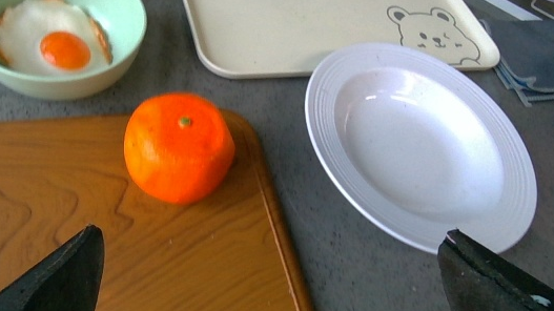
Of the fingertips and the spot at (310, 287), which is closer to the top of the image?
the fingertips
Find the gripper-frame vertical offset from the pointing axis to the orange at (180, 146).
5.3 cm down
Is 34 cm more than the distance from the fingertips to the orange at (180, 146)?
yes
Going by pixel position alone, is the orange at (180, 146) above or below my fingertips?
above
